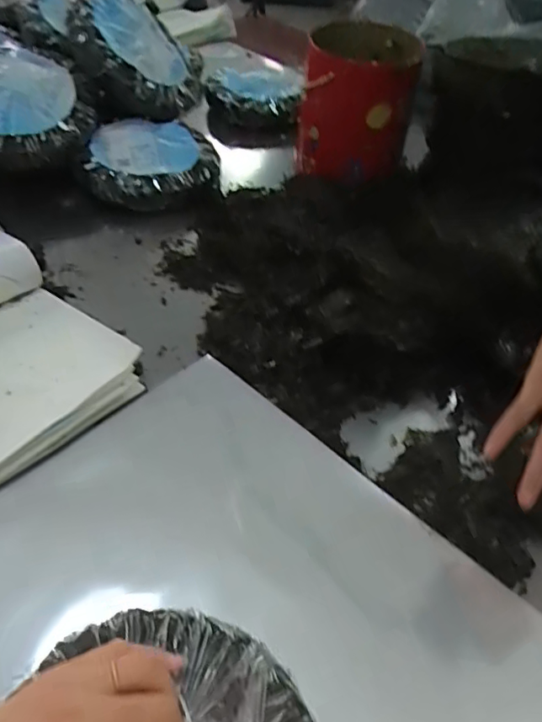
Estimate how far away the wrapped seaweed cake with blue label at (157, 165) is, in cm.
78.7
